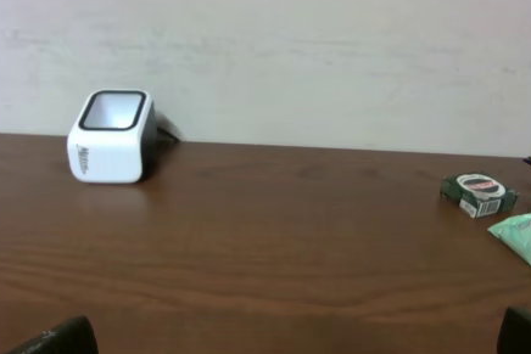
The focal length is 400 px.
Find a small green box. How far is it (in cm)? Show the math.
Location: (473, 189)
Edge pixels: (447, 178), (506, 211)
Span in pixels = sqrt((506 - 447)^2 + (211 - 178)^2) = 68 px
Real span: about 7.8 cm
Distance = focal length * real span / span in pixels = 400 * 7.8 / 68 = 45.9 cm
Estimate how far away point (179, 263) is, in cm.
37.1
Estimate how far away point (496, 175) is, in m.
0.547
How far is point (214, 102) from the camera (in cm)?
59.1
